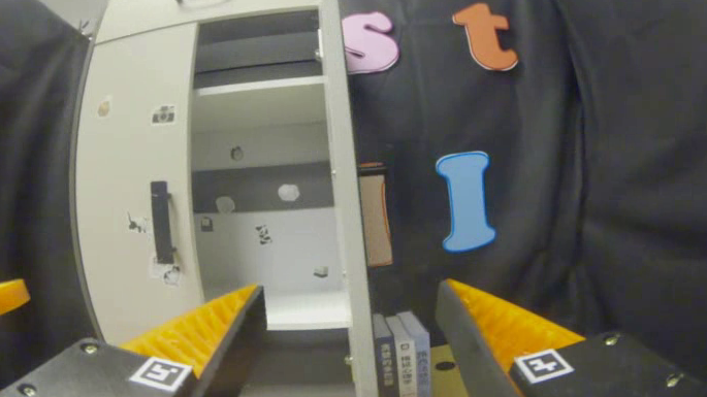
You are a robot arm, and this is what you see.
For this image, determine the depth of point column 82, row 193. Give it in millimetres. about 473 mm
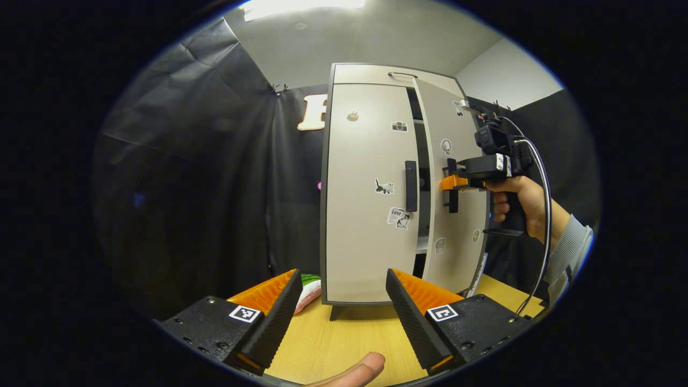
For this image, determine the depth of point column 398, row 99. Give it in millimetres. about 439 mm
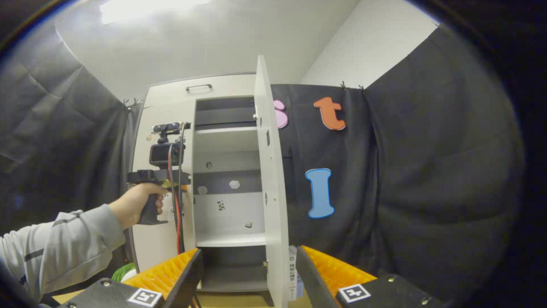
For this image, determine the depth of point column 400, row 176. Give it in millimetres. about 892 mm
